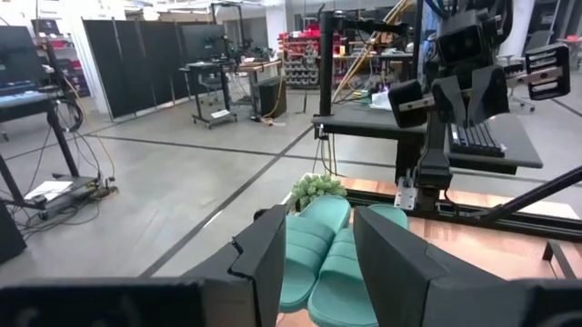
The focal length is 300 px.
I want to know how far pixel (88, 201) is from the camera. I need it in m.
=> 2.781 metres
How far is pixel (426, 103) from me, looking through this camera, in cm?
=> 37.2 centimetres
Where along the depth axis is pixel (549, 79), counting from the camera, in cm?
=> 29.4 centimetres
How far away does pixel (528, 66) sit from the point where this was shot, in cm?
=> 29.6 centimetres
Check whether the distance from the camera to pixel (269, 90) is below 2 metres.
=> no
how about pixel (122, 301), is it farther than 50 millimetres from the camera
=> no
